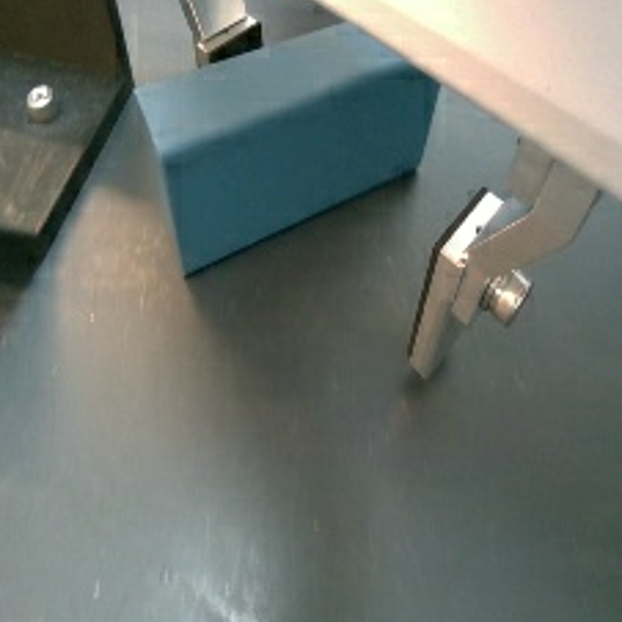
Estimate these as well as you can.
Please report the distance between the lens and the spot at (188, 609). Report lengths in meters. 0.102 meters
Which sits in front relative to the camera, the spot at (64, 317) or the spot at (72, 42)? The spot at (64, 317)
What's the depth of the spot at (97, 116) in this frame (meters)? 0.169 meters
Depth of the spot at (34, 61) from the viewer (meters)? 0.182 meters
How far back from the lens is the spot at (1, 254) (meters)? 0.145 meters
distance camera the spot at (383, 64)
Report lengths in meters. 0.139 meters
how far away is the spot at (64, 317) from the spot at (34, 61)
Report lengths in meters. 0.102 meters
